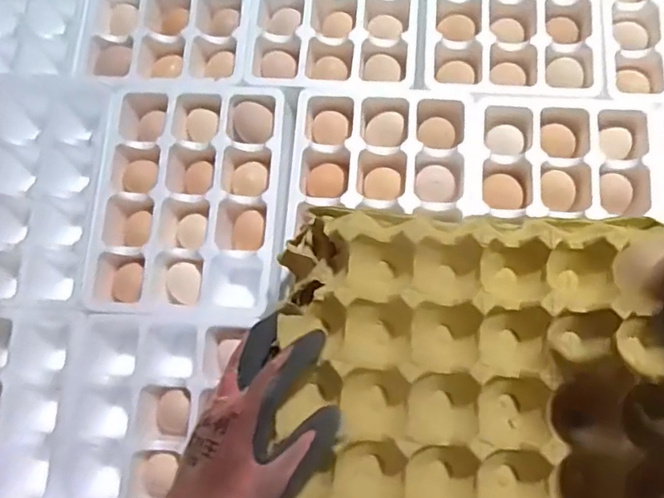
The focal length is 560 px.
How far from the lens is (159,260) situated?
0.569 m

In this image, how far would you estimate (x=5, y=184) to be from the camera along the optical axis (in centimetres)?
60.1

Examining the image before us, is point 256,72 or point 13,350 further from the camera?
point 256,72

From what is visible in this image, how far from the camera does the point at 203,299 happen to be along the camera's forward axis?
0.556m

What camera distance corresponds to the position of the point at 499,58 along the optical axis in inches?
22.91

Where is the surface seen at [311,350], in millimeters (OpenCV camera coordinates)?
(-13, 72, 401)

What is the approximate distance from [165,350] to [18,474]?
0.165m

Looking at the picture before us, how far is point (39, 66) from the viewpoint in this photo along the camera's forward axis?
64.3cm

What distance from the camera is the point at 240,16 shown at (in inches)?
24.52

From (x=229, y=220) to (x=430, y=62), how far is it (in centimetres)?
26.7

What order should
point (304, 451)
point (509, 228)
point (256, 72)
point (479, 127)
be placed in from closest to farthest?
point (304, 451), point (509, 228), point (479, 127), point (256, 72)

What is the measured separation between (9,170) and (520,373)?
53.7cm

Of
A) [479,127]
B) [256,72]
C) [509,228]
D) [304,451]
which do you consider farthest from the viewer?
[256,72]

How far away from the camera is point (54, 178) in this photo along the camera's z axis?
607 mm

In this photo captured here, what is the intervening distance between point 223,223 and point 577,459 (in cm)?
38.5

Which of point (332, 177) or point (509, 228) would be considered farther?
point (332, 177)

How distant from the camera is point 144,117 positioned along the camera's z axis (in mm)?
627

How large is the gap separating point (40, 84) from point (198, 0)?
0.627 feet

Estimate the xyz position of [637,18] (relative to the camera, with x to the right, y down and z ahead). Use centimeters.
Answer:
(33.9, -25.5, 58.2)

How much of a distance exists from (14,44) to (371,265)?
49.7 cm

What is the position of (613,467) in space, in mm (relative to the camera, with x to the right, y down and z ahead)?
(194, 149, 369)

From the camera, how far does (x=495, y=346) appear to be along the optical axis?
0.415 metres
